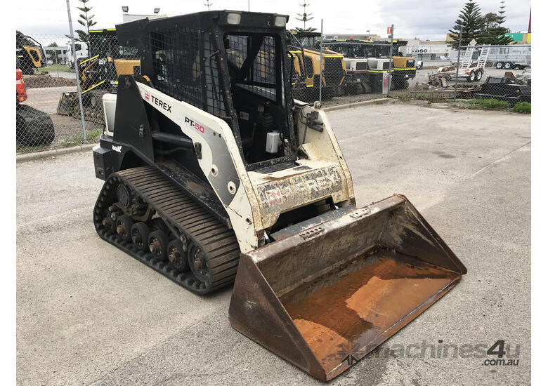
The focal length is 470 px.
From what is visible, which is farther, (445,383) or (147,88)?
(147,88)

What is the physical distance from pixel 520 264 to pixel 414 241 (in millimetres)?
1188

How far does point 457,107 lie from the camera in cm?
1616

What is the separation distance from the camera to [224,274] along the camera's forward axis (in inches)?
156

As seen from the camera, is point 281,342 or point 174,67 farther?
point 174,67

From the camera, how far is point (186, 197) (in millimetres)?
4570

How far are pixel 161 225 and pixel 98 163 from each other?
59.5 inches

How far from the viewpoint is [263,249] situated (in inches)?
134

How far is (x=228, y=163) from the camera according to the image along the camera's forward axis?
12.8 feet

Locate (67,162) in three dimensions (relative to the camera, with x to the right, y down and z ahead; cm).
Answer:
(-382, -57, 867)

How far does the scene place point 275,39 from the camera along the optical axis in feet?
15.0

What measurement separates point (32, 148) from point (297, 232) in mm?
7439

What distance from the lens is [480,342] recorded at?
3.47 meters

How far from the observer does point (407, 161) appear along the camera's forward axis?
8.81 m

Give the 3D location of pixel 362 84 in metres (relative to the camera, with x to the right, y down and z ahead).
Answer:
(3.63, -4.47, 19.28)

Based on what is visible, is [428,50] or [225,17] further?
[428,50]

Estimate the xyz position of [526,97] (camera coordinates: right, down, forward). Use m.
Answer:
(8.23, -3.12, 15.26)

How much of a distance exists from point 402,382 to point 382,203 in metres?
1.77

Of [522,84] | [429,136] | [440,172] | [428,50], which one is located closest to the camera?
[440,172]

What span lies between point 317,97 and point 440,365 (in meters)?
13.7

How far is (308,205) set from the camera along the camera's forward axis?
4.57 metres

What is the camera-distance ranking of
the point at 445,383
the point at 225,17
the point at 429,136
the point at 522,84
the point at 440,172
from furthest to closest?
the point at 522,84
the point at 429,136
the point at 440,172
the point at 225,17
the point at 445,383

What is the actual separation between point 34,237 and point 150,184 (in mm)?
1773
